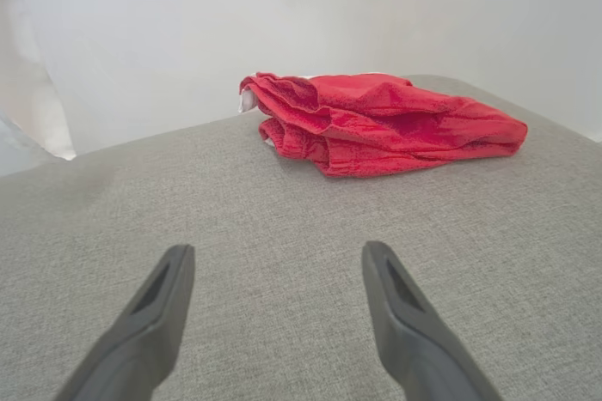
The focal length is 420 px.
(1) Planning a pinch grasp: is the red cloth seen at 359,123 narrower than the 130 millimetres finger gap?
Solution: Yes.
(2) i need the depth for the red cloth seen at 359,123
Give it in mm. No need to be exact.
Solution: 274
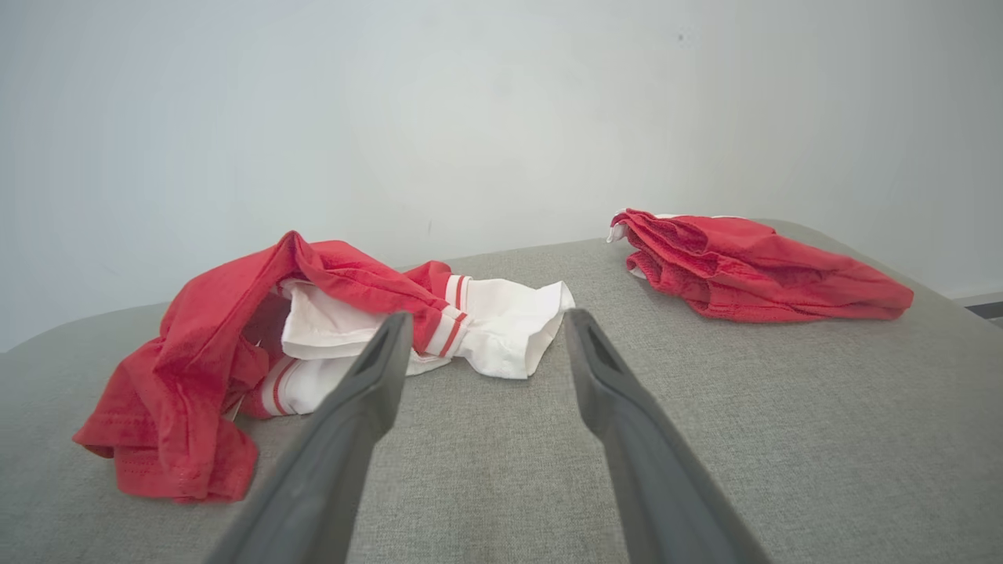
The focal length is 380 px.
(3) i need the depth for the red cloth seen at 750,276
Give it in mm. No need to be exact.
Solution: 260
